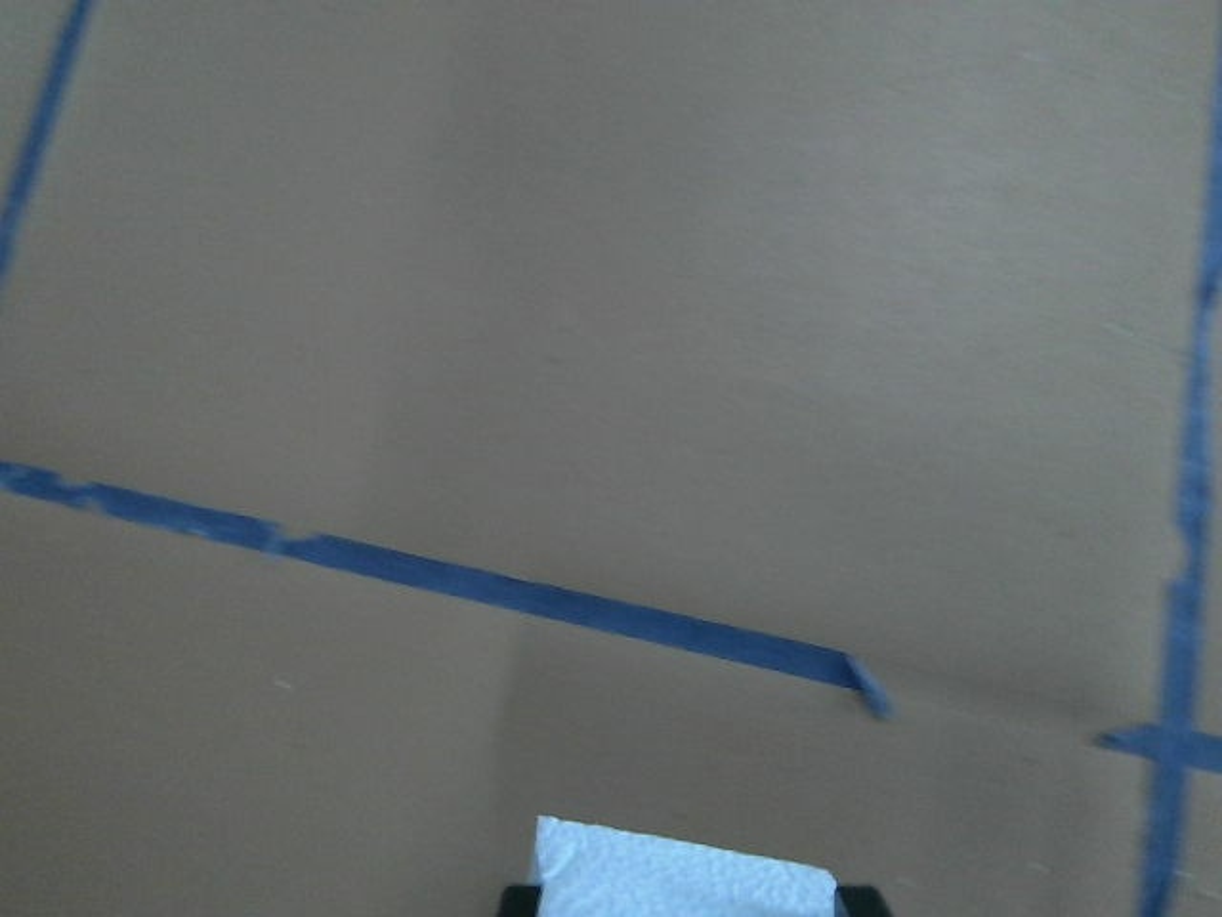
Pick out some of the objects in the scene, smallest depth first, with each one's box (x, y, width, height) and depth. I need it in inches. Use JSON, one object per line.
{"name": "blue tape strip", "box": [1140, 55, 82, 862], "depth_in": 9.6}
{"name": "blue tape strip", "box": [0, 462, 892, 256], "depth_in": 10.4}
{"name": "blue tape strip", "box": [0, 0, 94, 288], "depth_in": 12.5}

